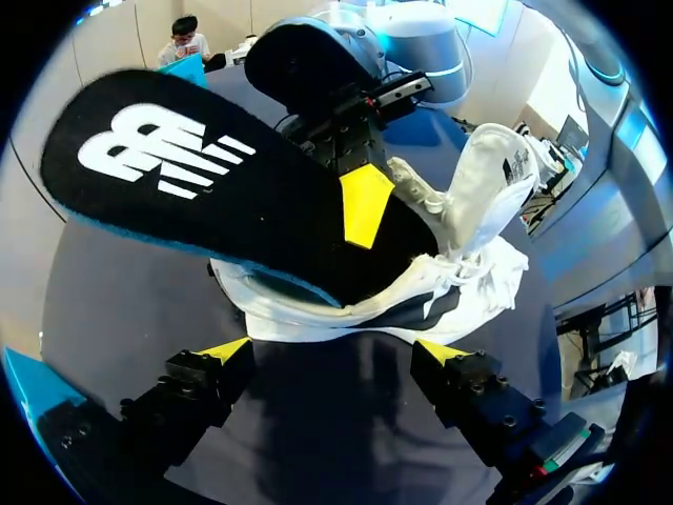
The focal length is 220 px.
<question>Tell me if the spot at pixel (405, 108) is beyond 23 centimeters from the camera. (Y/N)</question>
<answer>N</answer>
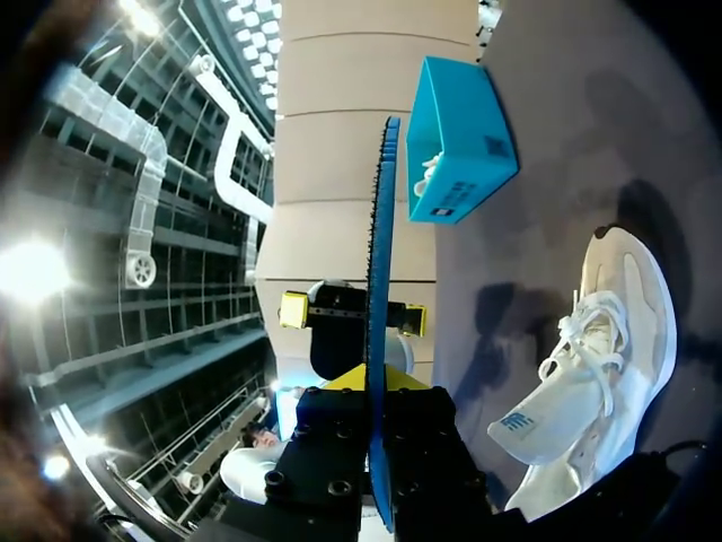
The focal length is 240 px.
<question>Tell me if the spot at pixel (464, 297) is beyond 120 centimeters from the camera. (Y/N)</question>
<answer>N</answer>
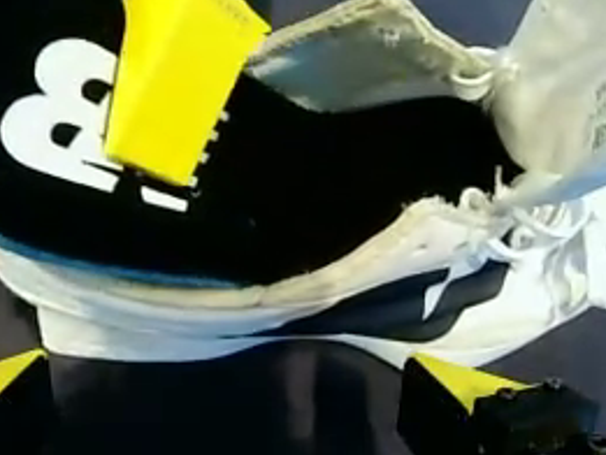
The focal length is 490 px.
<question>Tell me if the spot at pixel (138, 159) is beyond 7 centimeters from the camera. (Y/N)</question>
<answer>Y</answer>
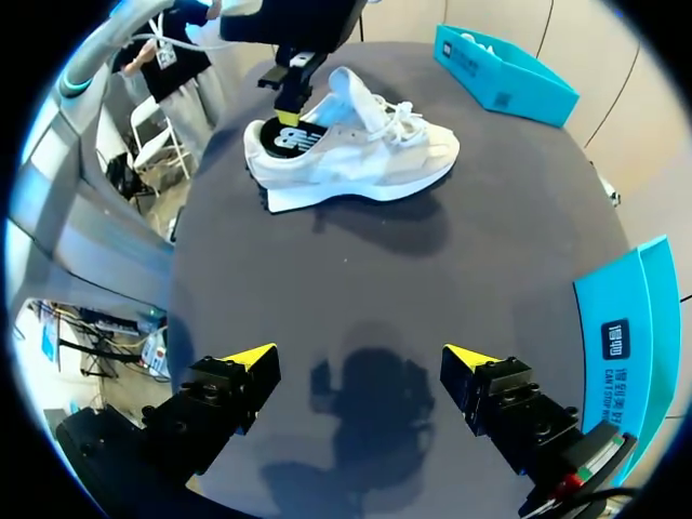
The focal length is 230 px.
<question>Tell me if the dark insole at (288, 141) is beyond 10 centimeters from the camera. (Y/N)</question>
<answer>Y</answer>
